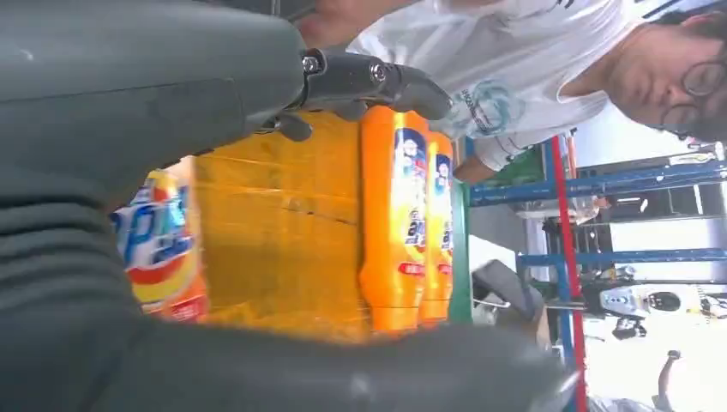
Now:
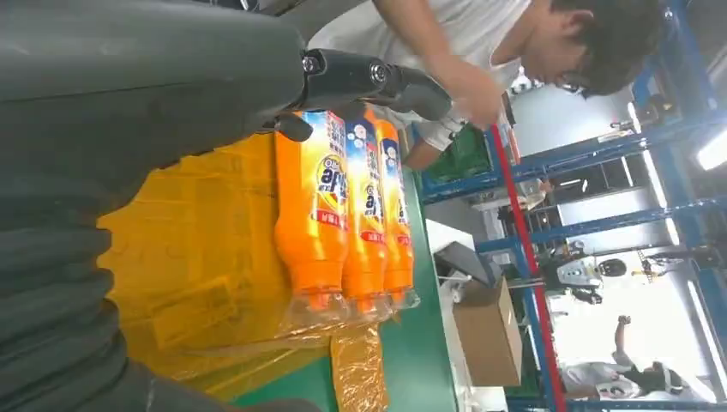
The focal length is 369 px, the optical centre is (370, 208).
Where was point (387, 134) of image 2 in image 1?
[441, 149]
